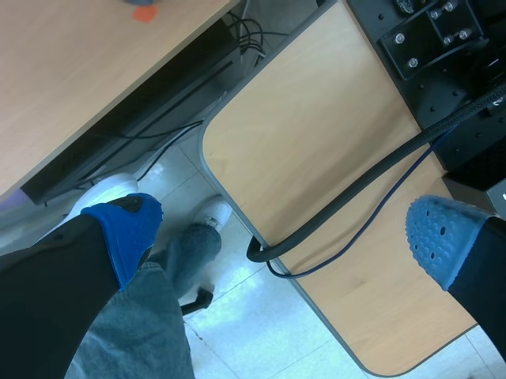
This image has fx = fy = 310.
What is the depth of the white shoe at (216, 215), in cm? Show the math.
True span ≈ 10.9 cm
Endpoints: (202, 206), (226, 222)
Span in the image = √((226 − 202)² + (222 − 206)²) = 29 px
Distance = focal length × true span ÷ span in the image = 310 × 10.9 ÷ 29 = 116.5 cm
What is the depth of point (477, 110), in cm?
31.8
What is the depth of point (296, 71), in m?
0.35
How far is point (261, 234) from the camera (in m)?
0.41
